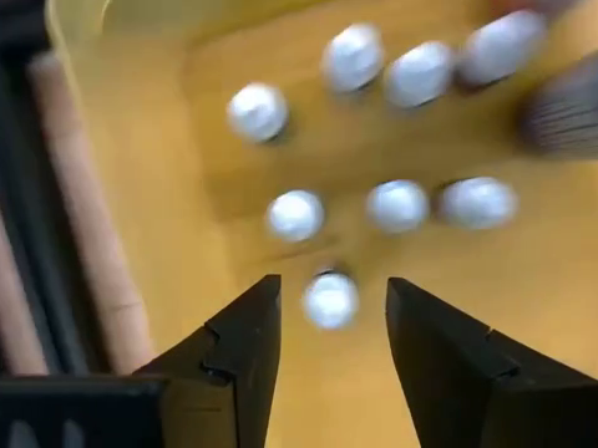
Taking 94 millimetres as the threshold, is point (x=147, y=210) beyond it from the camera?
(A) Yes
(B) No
A

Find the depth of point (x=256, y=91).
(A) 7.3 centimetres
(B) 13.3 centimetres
B

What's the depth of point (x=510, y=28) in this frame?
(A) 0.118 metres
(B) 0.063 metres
A

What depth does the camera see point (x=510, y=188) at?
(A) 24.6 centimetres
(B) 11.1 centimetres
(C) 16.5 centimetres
C

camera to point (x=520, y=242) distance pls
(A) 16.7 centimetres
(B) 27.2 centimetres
A

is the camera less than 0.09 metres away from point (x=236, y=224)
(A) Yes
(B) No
B

